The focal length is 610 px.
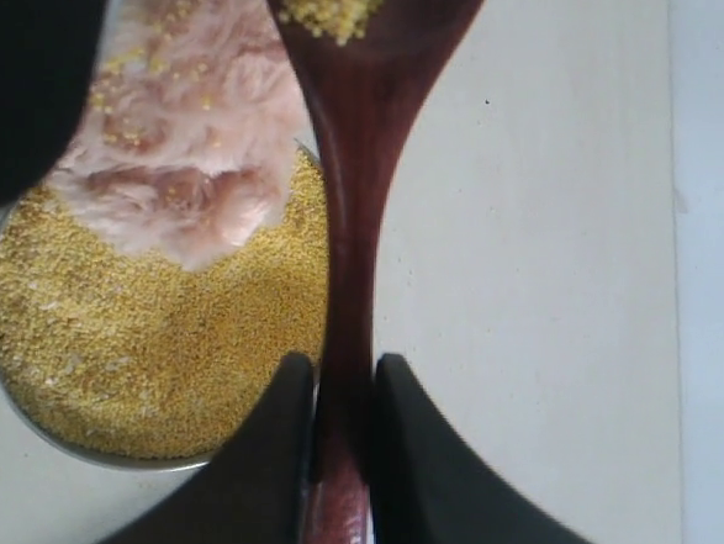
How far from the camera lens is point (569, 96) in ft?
1.40

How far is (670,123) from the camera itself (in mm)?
491

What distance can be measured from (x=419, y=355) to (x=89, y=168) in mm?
251

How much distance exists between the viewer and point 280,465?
80 mm

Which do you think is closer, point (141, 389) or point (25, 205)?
point (25, 205)

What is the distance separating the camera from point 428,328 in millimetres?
404

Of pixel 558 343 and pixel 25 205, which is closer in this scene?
pixel 25 205

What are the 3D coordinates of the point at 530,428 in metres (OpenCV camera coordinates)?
(0.130, 0.120, 0.480)

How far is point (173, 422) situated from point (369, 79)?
206 mm

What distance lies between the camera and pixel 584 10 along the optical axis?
1.368 ft

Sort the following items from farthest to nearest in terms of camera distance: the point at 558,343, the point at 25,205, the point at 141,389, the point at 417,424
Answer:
1. the point at 558,343
2. the point at 141,389
3. the point at 25,205
4. the point at 417,424

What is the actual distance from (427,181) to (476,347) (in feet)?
0.42

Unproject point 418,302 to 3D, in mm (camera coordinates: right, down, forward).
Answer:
(37, 20, 395)

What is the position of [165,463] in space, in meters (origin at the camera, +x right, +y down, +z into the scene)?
(-0.081, 0.079, 0.256)

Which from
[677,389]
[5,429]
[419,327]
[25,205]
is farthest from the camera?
[677,389]

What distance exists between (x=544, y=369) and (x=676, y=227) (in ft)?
0.57

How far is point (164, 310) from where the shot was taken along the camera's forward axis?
0.26 m

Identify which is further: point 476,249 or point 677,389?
point 677,389

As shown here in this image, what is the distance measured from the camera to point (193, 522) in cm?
6.7

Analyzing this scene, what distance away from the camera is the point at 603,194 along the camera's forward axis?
1.536 feet

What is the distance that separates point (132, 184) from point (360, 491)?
16.6 centimetres

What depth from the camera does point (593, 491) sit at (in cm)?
54.2

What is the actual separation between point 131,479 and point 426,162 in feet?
0.79
